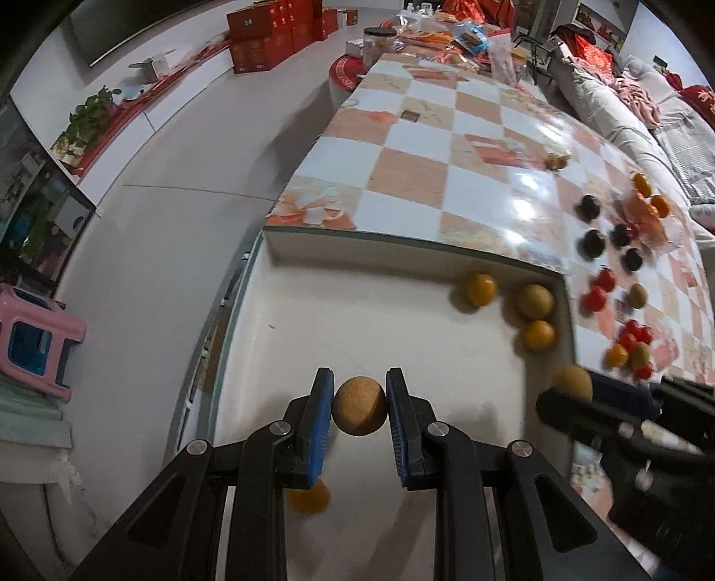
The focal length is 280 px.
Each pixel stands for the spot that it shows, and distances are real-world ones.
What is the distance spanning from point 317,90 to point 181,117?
33.68 inches

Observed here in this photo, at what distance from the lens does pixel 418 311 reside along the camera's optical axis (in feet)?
0.586

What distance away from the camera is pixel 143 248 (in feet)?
2.753

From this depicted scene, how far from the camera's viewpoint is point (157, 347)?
0.729 m

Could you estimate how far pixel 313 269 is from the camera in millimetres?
187

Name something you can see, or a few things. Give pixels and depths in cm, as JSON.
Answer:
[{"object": "shared white tray", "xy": [277, 243], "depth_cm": 17.2}]

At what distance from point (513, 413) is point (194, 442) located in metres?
0.180

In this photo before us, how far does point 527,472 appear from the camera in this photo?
54 mm

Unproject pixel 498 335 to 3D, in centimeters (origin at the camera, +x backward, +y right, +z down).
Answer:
(-17.4, 9.6, 2.1)

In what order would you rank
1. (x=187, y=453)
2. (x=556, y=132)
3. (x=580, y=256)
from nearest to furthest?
1. (x=187, y=453)
2. (x=580, y=256)
3. (x=556, y=132)

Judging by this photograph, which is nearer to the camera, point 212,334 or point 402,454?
point 402,454

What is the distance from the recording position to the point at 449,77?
302mm

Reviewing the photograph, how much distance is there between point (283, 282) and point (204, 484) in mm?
145

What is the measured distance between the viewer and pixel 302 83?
4.043 ft

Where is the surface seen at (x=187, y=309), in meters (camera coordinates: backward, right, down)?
(-0.776, -0.565, 0.012)

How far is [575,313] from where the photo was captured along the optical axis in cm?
18.4

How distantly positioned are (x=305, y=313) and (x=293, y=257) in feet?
0.133

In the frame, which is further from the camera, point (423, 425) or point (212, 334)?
point (212, 334)
